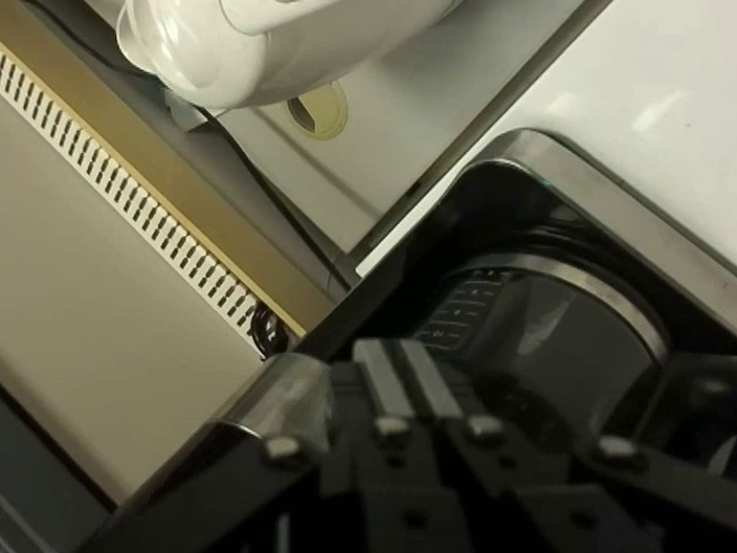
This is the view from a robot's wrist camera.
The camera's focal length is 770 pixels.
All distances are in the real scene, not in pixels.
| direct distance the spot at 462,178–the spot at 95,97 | 44.8 cm |
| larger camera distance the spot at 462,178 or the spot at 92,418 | The spot at 92,418 |
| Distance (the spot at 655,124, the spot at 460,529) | 36.5 cm |
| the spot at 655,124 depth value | 42.2 cm |
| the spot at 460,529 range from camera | 9.9 cm |
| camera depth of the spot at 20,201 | 73.3 cm |
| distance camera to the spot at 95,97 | 73.9 cm |
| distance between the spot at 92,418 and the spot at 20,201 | 24.9 cm |
